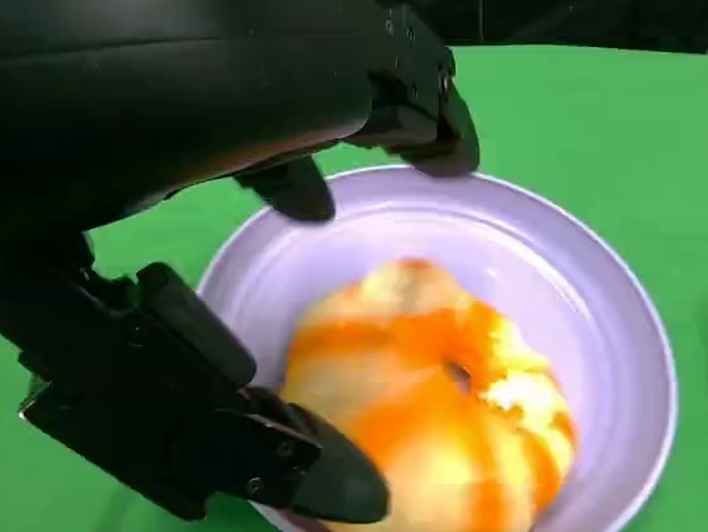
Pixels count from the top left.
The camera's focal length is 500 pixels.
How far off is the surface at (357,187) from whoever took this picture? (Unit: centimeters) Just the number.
27.8
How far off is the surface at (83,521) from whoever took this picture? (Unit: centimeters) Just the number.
17.8
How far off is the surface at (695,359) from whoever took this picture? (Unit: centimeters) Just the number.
21.6
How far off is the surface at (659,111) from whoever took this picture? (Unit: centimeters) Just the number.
36.7
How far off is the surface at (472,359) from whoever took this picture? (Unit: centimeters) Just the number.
19.5
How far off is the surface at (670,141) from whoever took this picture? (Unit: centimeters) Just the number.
33.9
